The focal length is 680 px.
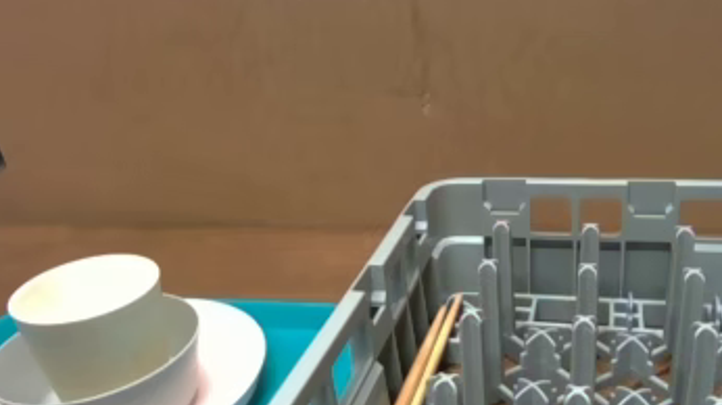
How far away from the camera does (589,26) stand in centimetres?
53.8

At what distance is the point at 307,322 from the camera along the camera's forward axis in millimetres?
491

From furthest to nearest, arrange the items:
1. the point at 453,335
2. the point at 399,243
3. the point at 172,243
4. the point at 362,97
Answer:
the point at 172,243
the point at 362,97
the point at 453,335
the point at 399,243

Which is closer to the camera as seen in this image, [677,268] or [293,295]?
[677,268]

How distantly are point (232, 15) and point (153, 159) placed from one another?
0.18 meters

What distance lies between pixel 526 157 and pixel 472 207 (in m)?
0.15

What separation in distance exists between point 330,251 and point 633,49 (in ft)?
1.02

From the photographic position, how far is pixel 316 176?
66.2 centimetres

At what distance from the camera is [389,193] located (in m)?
0.65

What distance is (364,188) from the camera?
0.65m

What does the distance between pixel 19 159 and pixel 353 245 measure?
1.276 feet

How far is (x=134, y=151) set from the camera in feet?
2.35

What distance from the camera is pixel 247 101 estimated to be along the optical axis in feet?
2.15

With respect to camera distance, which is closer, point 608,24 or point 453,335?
point 453,335

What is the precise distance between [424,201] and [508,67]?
0.19 metres

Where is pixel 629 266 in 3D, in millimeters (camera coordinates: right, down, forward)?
(179, 42, 436)

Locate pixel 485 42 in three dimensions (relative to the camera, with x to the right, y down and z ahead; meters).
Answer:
(0.104, -0.132, 0.568)

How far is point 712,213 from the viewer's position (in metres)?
0.43

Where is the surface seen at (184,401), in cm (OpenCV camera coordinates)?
(-10.1, 11.5, 39.3)

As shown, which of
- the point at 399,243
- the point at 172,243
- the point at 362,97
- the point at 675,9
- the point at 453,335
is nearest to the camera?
the point at 399,243

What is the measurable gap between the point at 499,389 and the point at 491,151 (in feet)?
0.90

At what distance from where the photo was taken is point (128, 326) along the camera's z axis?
0.37 metres
